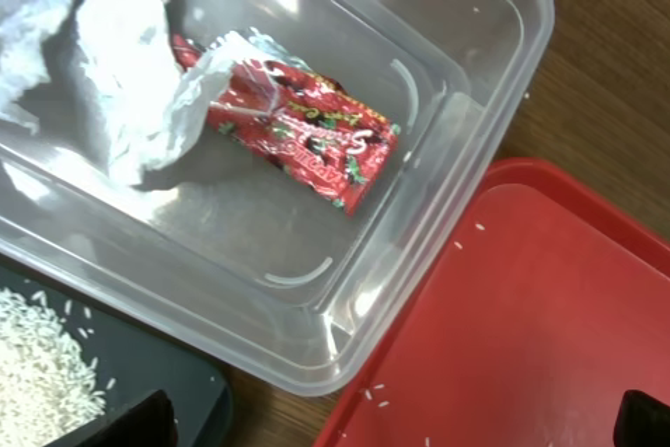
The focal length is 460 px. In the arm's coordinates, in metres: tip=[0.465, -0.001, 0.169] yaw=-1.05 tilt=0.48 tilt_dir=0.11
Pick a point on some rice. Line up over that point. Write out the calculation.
Rice: pixel (23, 380)
Spot straight below the gripper: (356, 339)
Offset right in the picture ≈ -0.163 m
Offset up in the picture ≈ -0.038 m
Picture right, in the arm's axes = (cos(yaw), sin(yaw)) = (cos(-1.05), sin(-1.05)) = (0.498, -0.867)
Picture up, in the arm's axes = (-sin(yaw), cos(yaw)) = (0.867, 0.498)
Move = offset right · picture right + offset up · picture up = -0.163 · (0.498, -0.867) + (-0.038) · (0.867, 0.498) = (-0.114, 0.122) m
Goal = tip + move = (0.465, -0.001) + (-0.114, 0.122) = (0.351, 0.121) m
Length of the move = √((-0.114)² + 0.122²) = 0.167 m
Lined up already (within 0.02 m)? 0.167 ≥ 0.02, so no
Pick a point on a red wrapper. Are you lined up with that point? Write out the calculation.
Red wrapper: pixel (288, 111)
Spot straight below the gripper: (356, 339)
Offset right in the picture ≈ -0.027 m
Offset up in the picture ≈ 0.103 m
Picture right, in the arm's axes = (cos(yaw), sin(yaw)) = (cos(-1.05), sin(-1.05)) = (0.498, -0.867)
Picture up, in the arm's axes = (-sin(yaw), cos(yaw)) = (0.867, 0.498)
Move = offset right · picture right + offset up · picture up = -0.027 · (0.498, -0.867) + 0.103 · (0.867, 0.498) = (0.076, 0.075) m
Goal = tip + move = (0.465, -0.001) + (0.076, 0.075) = (0.541, 0.074) m
Length of the move = √(0.076² + 0.075²) = 0.107 m
Lined up (within 0.02 m)? 0.107 ≥ 0.02, so no
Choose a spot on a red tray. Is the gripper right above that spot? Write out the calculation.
Red tray: pixel (564, 314)
Spot straight below the gripper: (356, 339)
Offset right in the picture ≈ 0.146 m
Offset up in the picture ≈ -0.010 m (measured parallel to the ground, though from here the point appears above the landing spot)
Picture right, in the arm's axes = (cos(yaw), sin(yaw)) = (cos(-1.05), sin(-1.05)) = (0.498, -0.867)
Picture up, in the arm's axes = (-sin(yaw), cos(yaw)) = (0.867, 0.498)
Move = offset right · picture right + offset up · picture up = 0.146 · (0.498, -0.867) + (-0.010) · (0.867, 0.498) = (0.064, -0.132) m
Goal = tip + move = (0.465, -0.001) + (0.064, -0.132) = (0.529, -0.133) m
Length of the move = √(0.064² + (-0.132)²) = 0.147 m
Lined up (within 0.02 m)? 0.147 ≥ 0.02, so no
